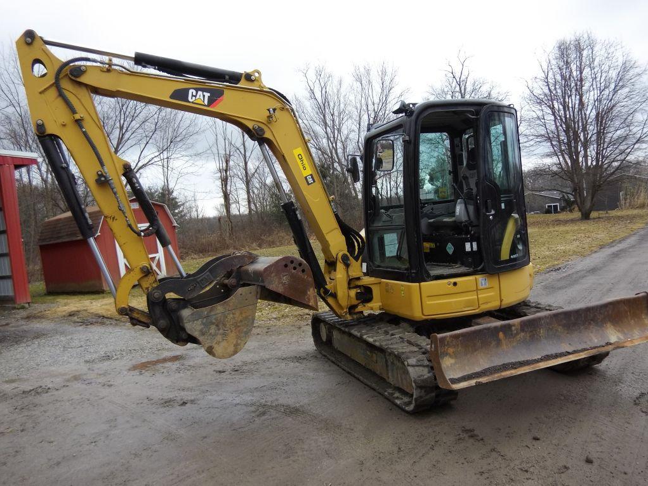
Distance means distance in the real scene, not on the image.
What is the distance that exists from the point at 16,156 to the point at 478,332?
12263mm

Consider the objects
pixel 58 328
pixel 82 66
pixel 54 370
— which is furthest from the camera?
pixel 58 328

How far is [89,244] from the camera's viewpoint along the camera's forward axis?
4.12 metres

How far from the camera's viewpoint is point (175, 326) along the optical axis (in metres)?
4.05

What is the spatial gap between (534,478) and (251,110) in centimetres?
372

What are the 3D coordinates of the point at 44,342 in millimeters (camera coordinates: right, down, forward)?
(-4898, 1742, 8324)

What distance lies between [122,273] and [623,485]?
523 inches

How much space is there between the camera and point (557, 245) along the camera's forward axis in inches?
644

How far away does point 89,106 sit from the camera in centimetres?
402

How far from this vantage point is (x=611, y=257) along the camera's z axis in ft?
42.5

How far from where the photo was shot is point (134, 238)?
4130mm

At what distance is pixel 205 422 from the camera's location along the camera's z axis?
4345 millimetres

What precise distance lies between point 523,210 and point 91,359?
6.22 meters

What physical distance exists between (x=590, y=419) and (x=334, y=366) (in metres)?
2.72

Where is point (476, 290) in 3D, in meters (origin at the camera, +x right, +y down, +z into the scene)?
(1.44, 0.45, 4.47)

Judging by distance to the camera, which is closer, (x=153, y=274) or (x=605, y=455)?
(x=605, y=455)

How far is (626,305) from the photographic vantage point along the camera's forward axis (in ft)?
14.8

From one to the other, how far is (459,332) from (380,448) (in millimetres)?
1081

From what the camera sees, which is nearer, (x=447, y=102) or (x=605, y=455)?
(x=605, y=455)

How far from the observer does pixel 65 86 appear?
155 inches

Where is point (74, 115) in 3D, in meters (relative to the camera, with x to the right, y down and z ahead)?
(-2.08, -1.06, 3.95)

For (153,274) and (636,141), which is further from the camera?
(636,141)

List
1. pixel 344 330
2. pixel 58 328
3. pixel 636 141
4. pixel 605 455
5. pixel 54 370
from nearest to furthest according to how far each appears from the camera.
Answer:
1. pixel 605 455
2. pixel 344 330
3. pixel 54 370
4. pixel 58 328
5. pixel 636 141
